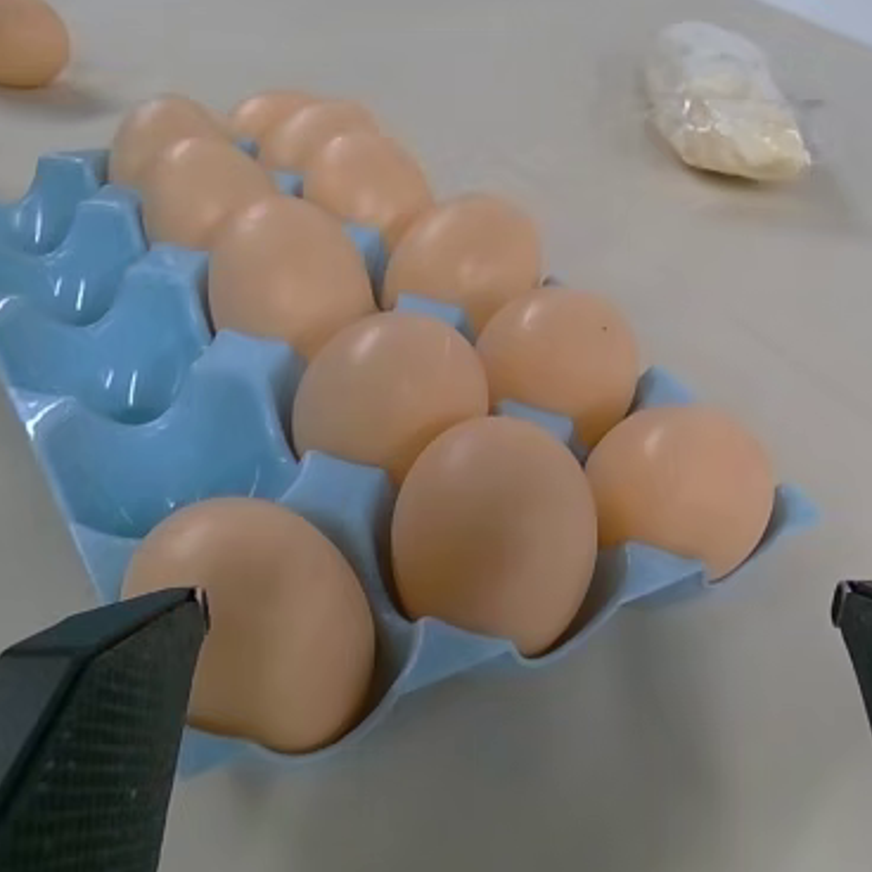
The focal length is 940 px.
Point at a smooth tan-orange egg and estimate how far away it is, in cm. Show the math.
Position in the image: (678, 477)
Opposite edges: (591, 456), (770, 511)
Span in pixels = sqrt((770 - 591)^2 + (511 - 456)^2) = 187 px
Real span ≈ 4.0 cm
Distance from the camera = focal length * real span / span in pixels = 940 * 4.0 / 187 = 20.1 cm
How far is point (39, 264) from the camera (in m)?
0.265
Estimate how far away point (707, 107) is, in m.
0.416
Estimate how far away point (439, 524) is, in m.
0.180
